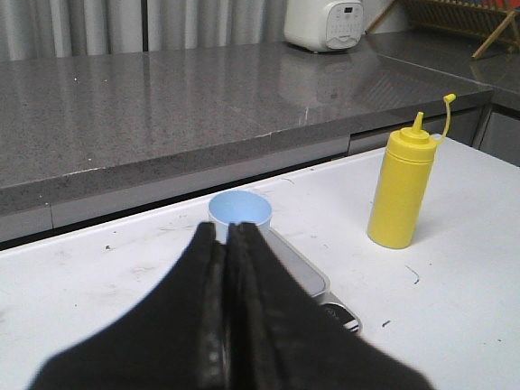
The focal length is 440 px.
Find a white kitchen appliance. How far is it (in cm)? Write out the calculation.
Position in the image: (324, 14)
Opposite edges: (287, 1), (361, 5)
Size in the image = sqrt((361 - 287)^2 + (5 - 1)^2) = 74 px
True size ≈ 21.9 cm
Distance = focal length * true size / size in the image = 440 * 21.9 / 74 = 130.2 cm
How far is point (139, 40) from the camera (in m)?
1.250
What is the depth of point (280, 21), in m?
1.470
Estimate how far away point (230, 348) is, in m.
0.095
